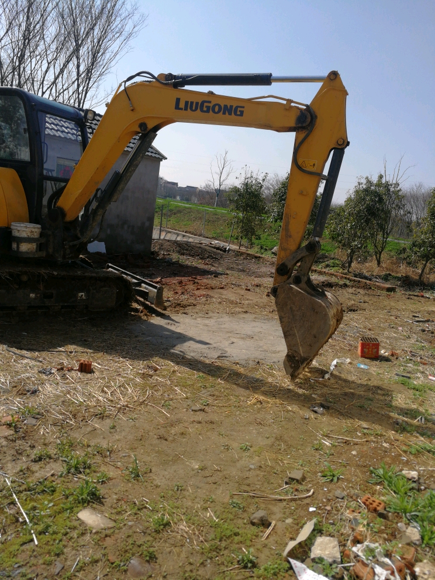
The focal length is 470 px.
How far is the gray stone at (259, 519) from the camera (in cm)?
305.7
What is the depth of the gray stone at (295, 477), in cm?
356.1
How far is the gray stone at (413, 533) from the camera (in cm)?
296.9
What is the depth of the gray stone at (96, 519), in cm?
291.8
